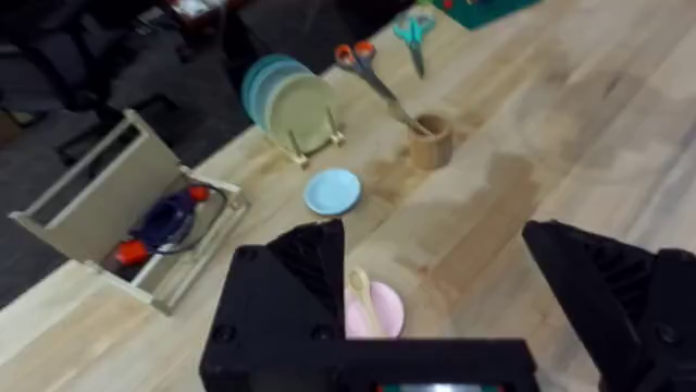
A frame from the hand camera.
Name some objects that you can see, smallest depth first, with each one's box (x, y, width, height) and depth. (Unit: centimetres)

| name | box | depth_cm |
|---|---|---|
| pink plate | [345, 281, 60, 58] | 43.5 |
| wooden spoon | [348, 267, 37, 71] | 45.3 |
| wooden cup | [408, 113, 45, 57] | 52.8 |
| light blue plate | [303, 169, 58, 47] | 56.1 |
| green plate | [265, 74, 73, 80] | 56.7 |
| light blue plate | [245, 60, 50, 63] | 56.9 |
| light blue plate | [249, 61, 63, 70] | 57.4 |
| light blue plate | [241, 53, 53, 60] | 58.1 |
| orange-handled scissors | [335, 41, 62, 60] | 73.0 |
| teal scissors | [394, 15, 41, 63] | 75.6 |
| black office chair | [0, 0, 177, 166] | 167.4 |

